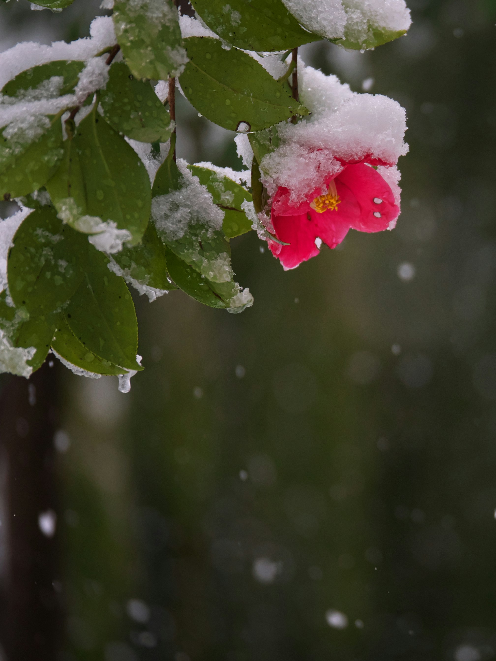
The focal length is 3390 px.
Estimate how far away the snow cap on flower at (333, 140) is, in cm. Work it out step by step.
Opposite edges: (320, 72), (270, 197)
Real span: about 6.4 cm
Span in the image = sqrt((320 - 270)^2 + (197 - 72)^2) = 135 px
Depth = focal length * real span / span in the image = 3390 * 6.4 / 135 = 160.7 cm
